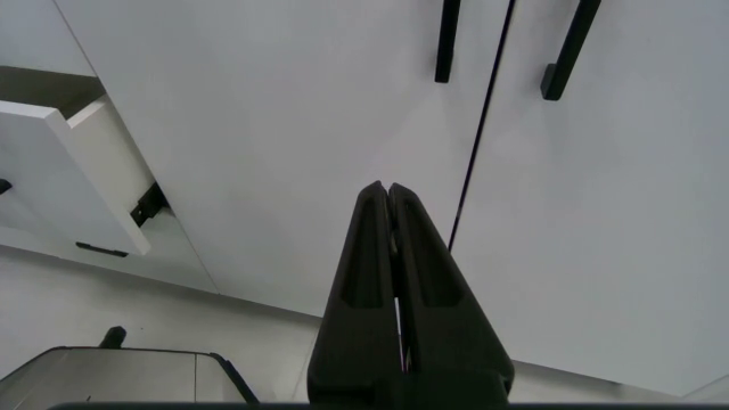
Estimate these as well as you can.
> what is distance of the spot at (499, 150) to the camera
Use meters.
It's about 0.323 meters away.
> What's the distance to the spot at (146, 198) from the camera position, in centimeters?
Somewhere near 50.7 centimeters.
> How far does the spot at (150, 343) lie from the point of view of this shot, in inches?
It's 29.1 inches away.
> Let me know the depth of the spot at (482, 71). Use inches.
Close to 11.0 inches.
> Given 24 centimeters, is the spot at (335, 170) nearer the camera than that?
no
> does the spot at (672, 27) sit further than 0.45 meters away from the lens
no
